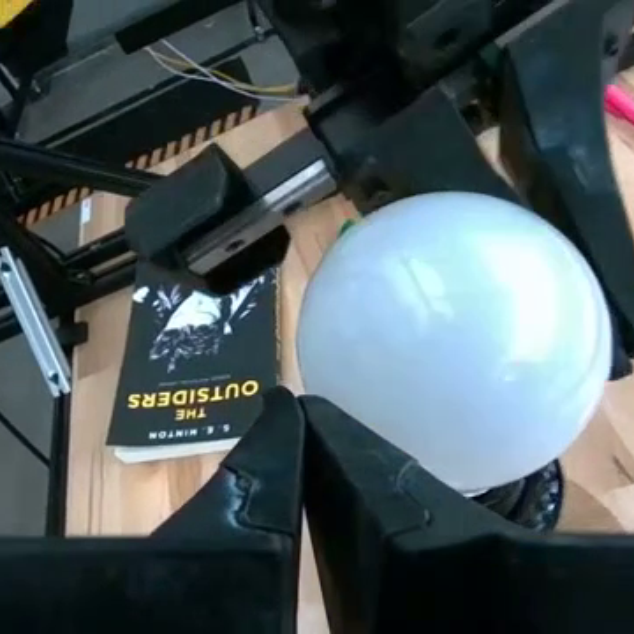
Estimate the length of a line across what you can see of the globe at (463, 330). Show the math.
True size ~ 5.8 cm
Edges: (333, 245), (591, 414)
Apparent size = sqrt((591 - 333)**2 + (414 - 245)**2) = 308 px
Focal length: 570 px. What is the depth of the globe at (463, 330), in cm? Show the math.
Depth = focal length * true size / apparent size = 570 * 5.8 / 308 = 10.7 cm
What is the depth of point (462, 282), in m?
0.104
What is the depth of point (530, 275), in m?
0.103
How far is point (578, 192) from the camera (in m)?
0.125
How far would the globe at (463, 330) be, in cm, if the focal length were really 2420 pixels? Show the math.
Depth = focal length * true size / apparent size = 2420 * 5.8 / 308 = 45.6 cm
